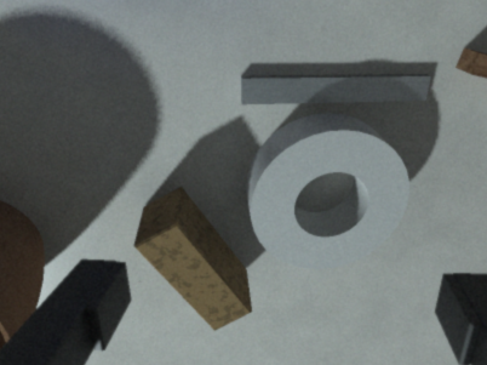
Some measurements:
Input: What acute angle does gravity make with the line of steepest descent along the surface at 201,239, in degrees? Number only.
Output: 0
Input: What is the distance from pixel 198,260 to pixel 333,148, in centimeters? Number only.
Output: 6.8
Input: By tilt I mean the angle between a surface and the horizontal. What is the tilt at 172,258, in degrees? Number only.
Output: 0
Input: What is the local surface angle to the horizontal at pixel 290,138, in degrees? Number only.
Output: 89
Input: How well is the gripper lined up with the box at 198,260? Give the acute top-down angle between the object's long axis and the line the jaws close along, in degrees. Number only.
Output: 62
